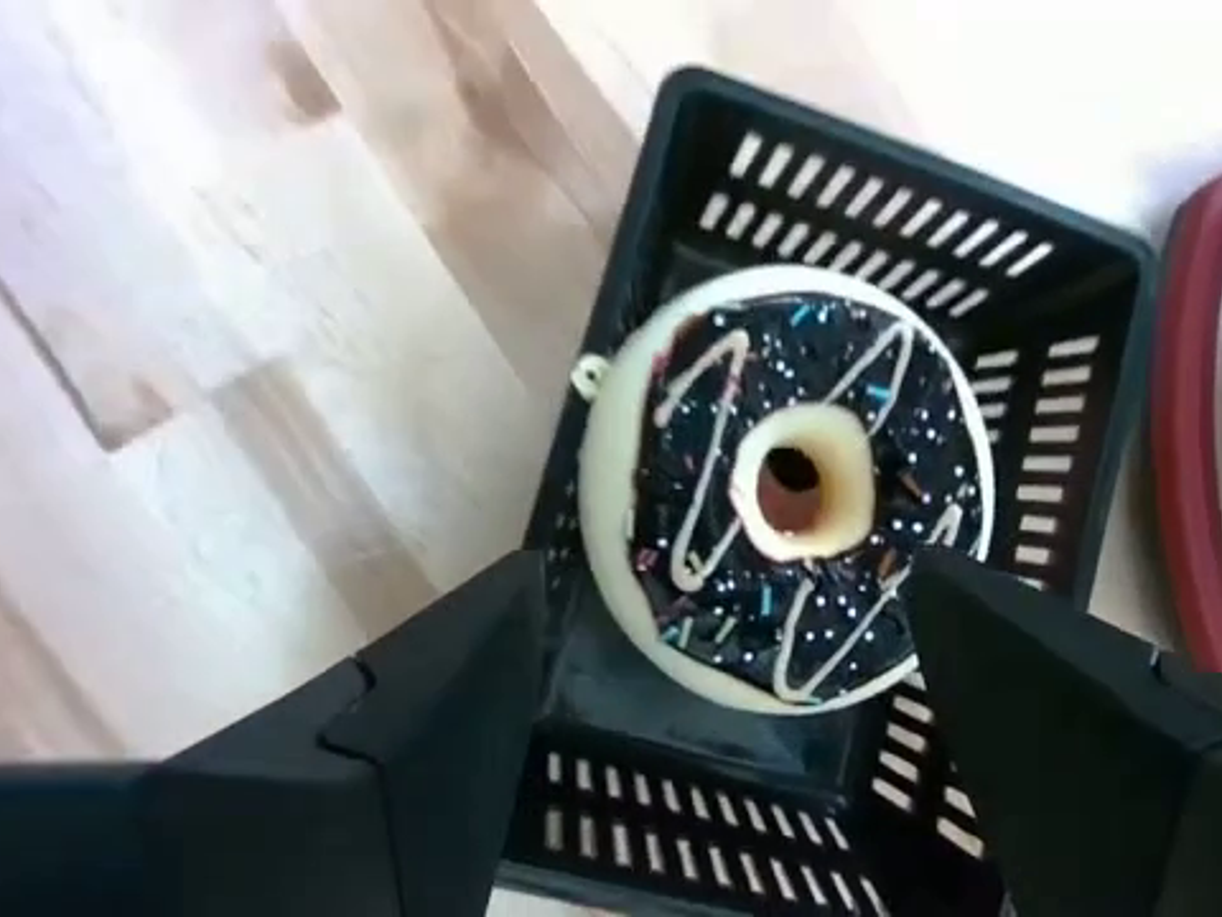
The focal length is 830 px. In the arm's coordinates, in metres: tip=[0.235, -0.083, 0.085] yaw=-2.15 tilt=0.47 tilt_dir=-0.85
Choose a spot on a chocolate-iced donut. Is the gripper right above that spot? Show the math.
Chocolate-iced donut: at (787, 485)
Where the gripper would land: (706, 577)
Offset right in the image ≈ 0.018 m
Offset up in the image ≈ 0.016 m
Image right, in the arm's axes = (cos(yaw), sin(yaw)) = (cos(-2.15), sin(-2.15)) = (-0.547, -0.837)
Image up, in the arm's axes = (-sin(yaw), cos(yaw)) = (0.837, -0.547)
Move = offset right × image right + offset up × image up = 0.018 × (-0.547, -0.837) + 0.016 × (0.837, -0.547) = (0.004, -0.024) m
New position = tip + move = (0.235, -0.083) + (0.004, -0.024) = (0.239, -0.107) m
Length of the move = √(0.004² + (-0.024)²) = 0.024 m
Lined up (within 0.02 m)? 0.024 ≥ 0.02, so no
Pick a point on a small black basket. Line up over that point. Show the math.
Small black basket: at (1055, 284)
Where the gripper would land: (706, 577)
Offset right in the image ≈ 0.088 m
Offset up in the image ≈ 0.064 m
Image right, in the arm's axes = (cos(yaw), sin(yaw)) = (cos(-2.15), sin(-2.15)) = (-0.547, -0.837)
Image up, in the arm's axes = (-sin(yaw), cos(yaw)) = (0.837, -0.547)
Move = offset right × image right + offset up × image up = 0.088 × (-0.547, -0.837) + 0.064 × (0.837, -0.547) = (0.005, -0.109) m
New position = tip + move = (0.235, -0.083) + (0.005, -0.109) = (0.240, -0.192) m
Length of the move = √(0.005² + (-0.109)²) = 0.109 m
Lined up before moving (within 0.02 m)? 0.109 ≥ 0.02, so no
